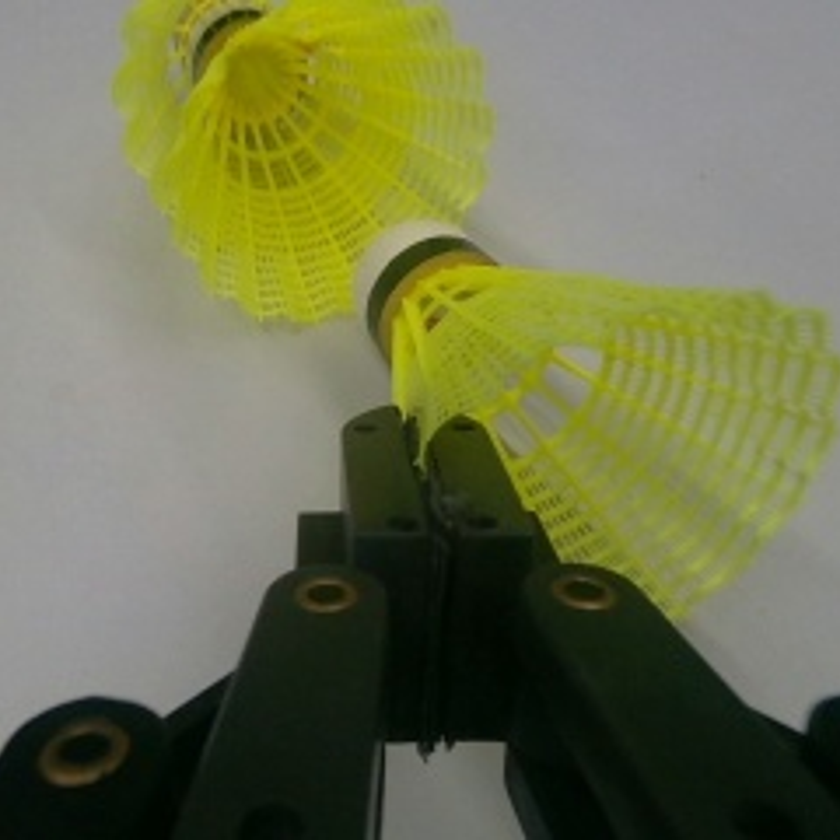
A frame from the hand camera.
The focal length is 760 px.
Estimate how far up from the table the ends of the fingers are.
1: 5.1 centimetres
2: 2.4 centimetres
2
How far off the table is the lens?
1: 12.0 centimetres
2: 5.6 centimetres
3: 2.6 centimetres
1
